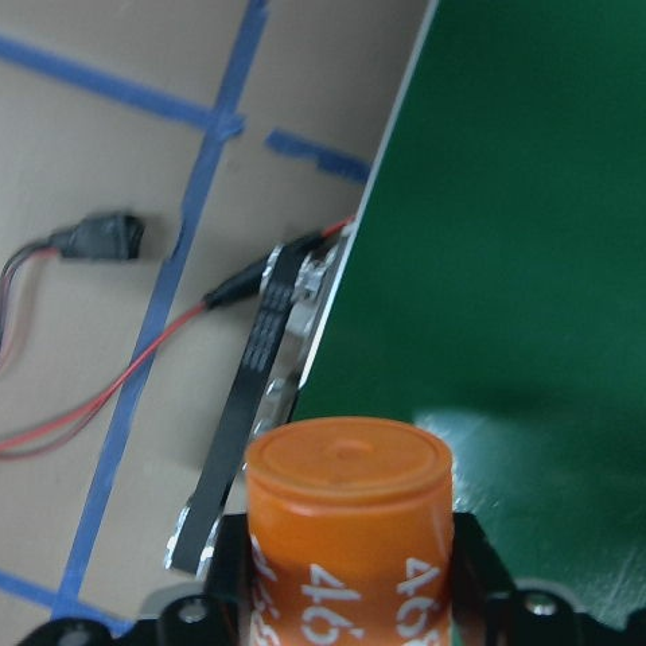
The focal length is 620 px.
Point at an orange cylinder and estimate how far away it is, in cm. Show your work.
Location: (349, 491)
Opposite edges: (250, 531), (452, 531)
Size in the image = 452 - 250 = 202 px
Actual size ~ 4.4 cm
Depth = focal length * actual size / size in the image = 620 * 4.4 / 202 = 13.5 cm
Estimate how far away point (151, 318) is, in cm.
28.6
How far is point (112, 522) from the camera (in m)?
0.300
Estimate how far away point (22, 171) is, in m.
0.284
